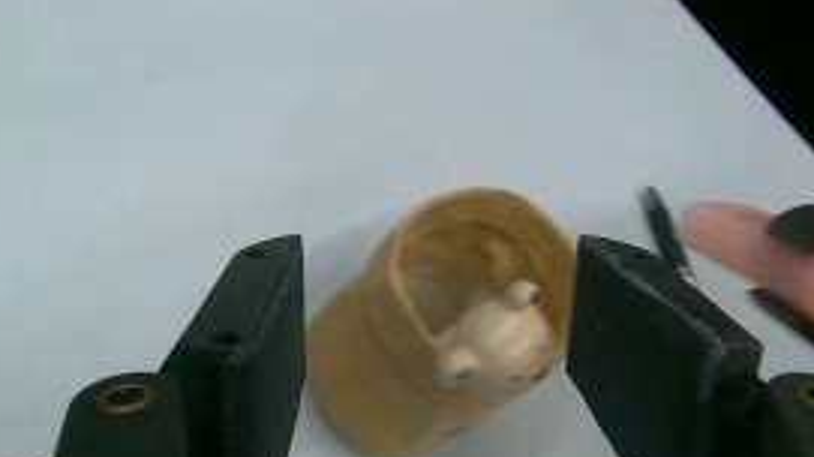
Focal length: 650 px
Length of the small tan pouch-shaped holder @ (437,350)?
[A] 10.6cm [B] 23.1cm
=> A
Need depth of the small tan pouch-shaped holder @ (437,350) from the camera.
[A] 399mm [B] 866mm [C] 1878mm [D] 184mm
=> D
